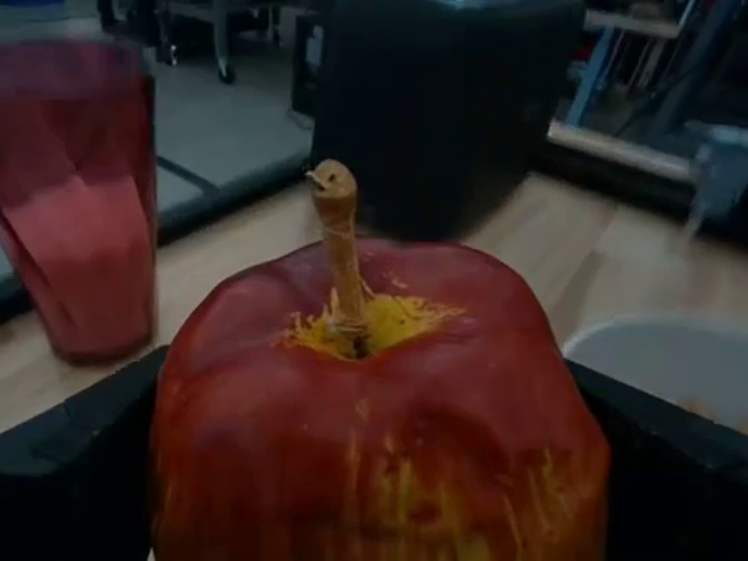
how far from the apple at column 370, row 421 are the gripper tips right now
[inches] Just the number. 1.9
